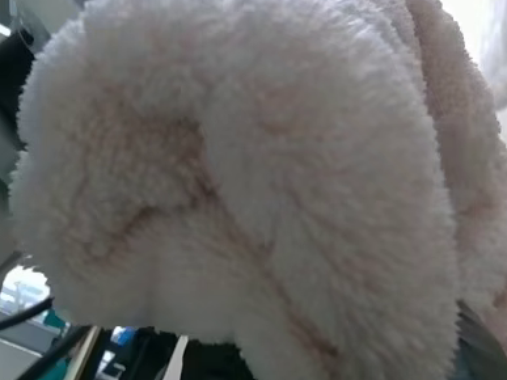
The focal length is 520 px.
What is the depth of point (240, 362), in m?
0.06
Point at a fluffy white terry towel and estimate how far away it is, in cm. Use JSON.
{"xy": [269, 167], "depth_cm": 5.2}
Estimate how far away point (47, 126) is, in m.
0.06
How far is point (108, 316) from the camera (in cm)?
6.0
